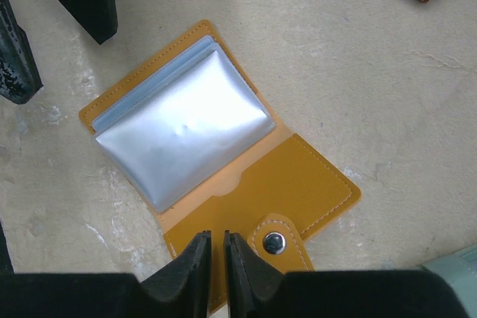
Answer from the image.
Cutting the print down the middle and keeping only the left piece, would you still have most of the teal wallet? No.
Would tapping the teal wallet from the left move it closer to the middle of the image? No.
